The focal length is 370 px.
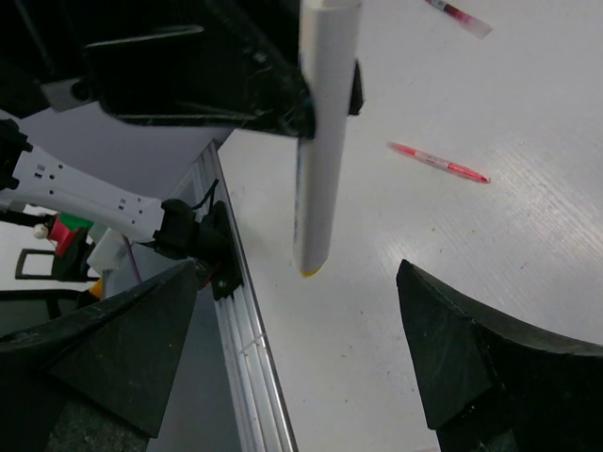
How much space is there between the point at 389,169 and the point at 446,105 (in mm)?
100

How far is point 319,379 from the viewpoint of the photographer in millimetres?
448

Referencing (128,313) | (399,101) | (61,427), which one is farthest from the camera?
(399,101)

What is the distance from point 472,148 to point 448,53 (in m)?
0.146

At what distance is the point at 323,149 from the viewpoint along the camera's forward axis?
9.6 cm

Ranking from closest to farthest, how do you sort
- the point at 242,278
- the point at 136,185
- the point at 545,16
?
the point at 545,16
the point at 242,278
the point at 136,185

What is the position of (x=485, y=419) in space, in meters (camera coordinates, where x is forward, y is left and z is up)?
(0.073, -0.035, -0.039)

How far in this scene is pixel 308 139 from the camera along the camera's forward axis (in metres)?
0.094

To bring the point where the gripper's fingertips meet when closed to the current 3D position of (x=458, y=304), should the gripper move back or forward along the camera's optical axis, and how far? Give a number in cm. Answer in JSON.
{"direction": "back", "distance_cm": 5.3}

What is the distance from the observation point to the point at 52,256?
2062mm

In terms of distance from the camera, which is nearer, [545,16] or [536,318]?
[536,318]

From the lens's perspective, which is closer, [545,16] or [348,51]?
[348,51]

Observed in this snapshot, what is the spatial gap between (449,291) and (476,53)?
424 mm

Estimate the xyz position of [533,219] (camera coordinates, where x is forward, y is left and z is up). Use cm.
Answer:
(33.7, -20.5, 0.4)

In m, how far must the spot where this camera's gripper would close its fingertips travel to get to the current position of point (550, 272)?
0.270

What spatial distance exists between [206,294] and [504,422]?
2.161ft

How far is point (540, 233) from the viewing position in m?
0.330

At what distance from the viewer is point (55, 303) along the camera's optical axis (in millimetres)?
1489

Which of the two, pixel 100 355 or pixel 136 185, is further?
pixel 136 185

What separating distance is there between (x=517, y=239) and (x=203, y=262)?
1.611ft

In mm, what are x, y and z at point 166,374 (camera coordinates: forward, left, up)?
(118, 46, -48)

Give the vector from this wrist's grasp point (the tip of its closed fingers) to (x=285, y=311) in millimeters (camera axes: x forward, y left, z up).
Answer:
(374, 28, -104)

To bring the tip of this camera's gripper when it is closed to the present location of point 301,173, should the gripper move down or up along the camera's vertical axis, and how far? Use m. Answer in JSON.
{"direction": "up", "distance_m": 0.033}

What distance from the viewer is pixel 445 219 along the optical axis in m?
0.398

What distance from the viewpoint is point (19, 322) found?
136.9 cm

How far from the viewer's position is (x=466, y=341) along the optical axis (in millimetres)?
82

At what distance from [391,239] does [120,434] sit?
1.236 ft
